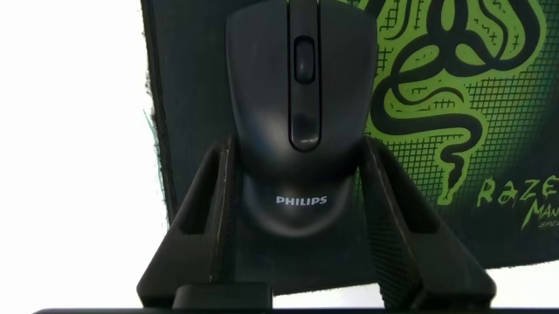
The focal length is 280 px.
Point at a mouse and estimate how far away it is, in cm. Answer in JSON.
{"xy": [301, 48], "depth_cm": 9.4}
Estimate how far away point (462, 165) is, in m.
0.164
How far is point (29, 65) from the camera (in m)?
0.116
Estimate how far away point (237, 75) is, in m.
0.100
